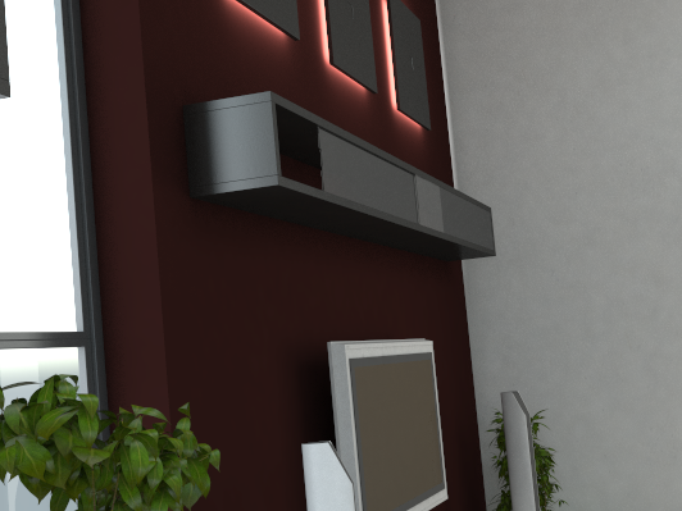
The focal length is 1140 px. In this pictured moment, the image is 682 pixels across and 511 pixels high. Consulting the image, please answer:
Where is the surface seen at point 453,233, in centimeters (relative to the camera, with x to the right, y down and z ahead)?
(58, -11, 588)

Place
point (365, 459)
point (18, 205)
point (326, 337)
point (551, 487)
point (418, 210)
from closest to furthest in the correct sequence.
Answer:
point (18, 205) < point (365, 459) < point (326, 337) < point (418, 210) < point (551, 487)

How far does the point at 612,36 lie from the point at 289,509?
14.1ft

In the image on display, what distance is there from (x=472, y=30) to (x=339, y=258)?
3043mm

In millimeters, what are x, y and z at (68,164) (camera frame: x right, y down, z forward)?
(-804, -269, 3392)

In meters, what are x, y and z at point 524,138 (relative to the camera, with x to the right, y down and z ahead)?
(1.20, -0.76, 7.35)

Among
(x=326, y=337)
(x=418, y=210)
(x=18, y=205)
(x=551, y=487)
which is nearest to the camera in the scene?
(x=18, y=205)

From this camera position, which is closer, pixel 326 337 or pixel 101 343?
pixel 101 343

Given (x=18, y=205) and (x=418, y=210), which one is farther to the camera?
(x=418, y=210)

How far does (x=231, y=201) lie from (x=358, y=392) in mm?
1031

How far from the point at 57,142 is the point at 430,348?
269 cm

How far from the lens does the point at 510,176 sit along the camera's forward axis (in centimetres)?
736

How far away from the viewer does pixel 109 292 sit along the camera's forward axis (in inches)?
135

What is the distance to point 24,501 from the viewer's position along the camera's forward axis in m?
3.00

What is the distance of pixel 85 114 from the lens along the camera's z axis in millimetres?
3487

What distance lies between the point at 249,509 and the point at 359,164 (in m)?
1.42

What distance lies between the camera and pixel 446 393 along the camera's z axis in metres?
6.62

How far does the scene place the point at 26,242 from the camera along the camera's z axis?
10.3 ft

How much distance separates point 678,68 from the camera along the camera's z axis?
7.06m

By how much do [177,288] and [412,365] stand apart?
6.41 ft

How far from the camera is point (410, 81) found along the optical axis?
21.1 ft

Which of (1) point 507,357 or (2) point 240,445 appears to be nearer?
(2) point 240,445

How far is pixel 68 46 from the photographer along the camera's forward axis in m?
3.46
